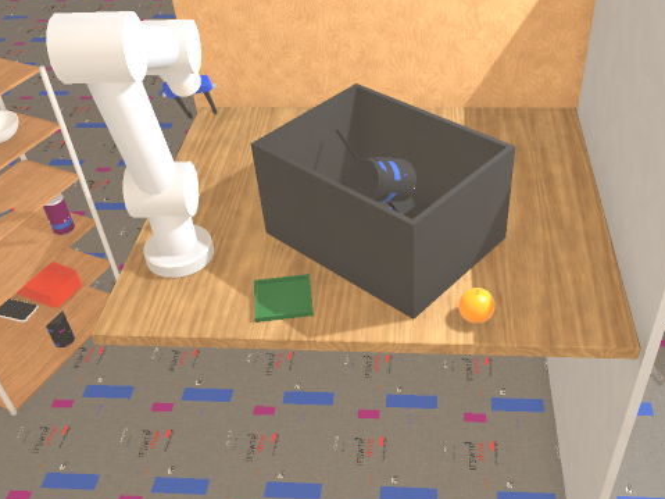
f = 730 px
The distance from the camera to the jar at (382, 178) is 1.31 m.
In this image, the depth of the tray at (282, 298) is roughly 1.40 m.
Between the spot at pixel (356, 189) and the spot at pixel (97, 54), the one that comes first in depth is the spot at pixel (97, 54).
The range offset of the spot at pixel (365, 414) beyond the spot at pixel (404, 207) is 0.65 m.
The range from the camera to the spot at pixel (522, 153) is 1.72 m.
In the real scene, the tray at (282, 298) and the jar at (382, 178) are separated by 0.30 m, point to point.
